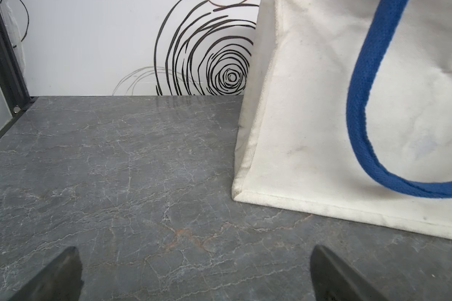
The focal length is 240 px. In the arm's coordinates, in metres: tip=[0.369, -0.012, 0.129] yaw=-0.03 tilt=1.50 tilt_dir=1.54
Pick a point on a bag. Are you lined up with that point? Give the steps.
Bag: at (397, 83)
Where the gripper would land if it went straight down: below the image
Offset right in the image: about 0.168 m
Offset up in the image: about 0.132 m
Image right, in the arm's axes = (cos(yaw), sin(yaw)) = (cos(-0.03), sin(-0.03)) = (1.000, -0.030)
Image up, in the arm's axes = (-sin(yaw), cos(yaw)) = (0.030, 1.000)
Move = offset right * image right + offset up * image up = 0.168 * (1.000, -0.030) + 0.132 * (0.030, 1.000) = (0.172, 0.127) m
Goal = tip + move = (0.369, -0.012) + (0.172, 0.127) = (0.541, 0.115) m
Length of the move = sqrt(0.172^2 + 0.127^2) = 0.214 m
Lined up (within 0.02 m)? 0.214 >= 0.02, so no
